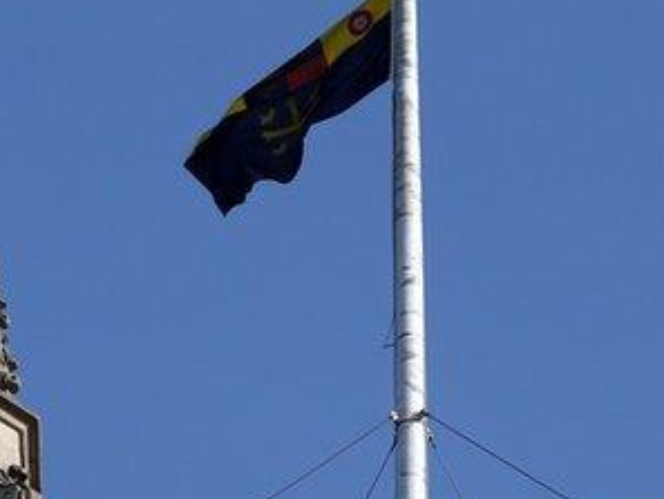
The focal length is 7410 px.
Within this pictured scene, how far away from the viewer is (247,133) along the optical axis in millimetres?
47074

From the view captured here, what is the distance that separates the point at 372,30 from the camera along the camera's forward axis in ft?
154

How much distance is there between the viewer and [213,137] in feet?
154

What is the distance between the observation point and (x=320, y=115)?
154ft

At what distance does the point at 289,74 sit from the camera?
47104 mm

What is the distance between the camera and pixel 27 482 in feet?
132

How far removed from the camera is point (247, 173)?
47.0 meters

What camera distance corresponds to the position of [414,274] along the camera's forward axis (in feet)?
145

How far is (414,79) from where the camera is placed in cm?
4566
